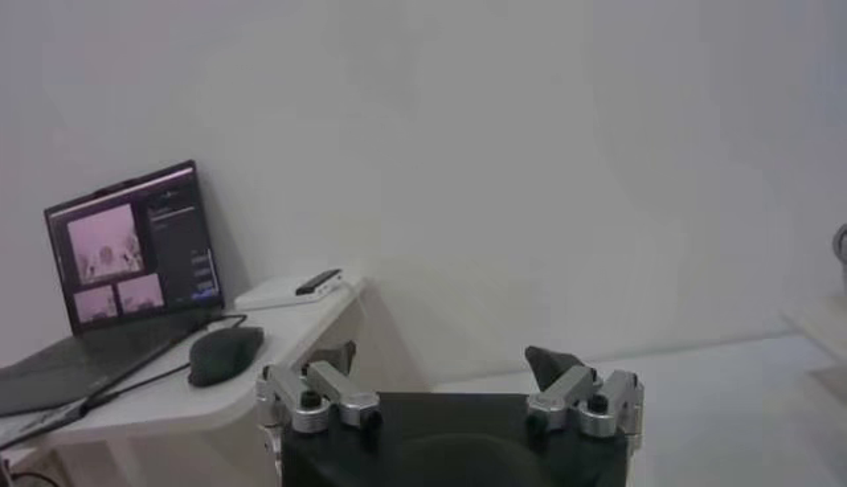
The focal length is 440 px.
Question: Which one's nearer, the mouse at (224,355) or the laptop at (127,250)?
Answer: mouse

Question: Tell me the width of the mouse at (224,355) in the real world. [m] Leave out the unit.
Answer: 0.08

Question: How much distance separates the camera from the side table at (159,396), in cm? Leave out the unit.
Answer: 44

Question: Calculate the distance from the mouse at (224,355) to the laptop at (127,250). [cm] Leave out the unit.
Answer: 46

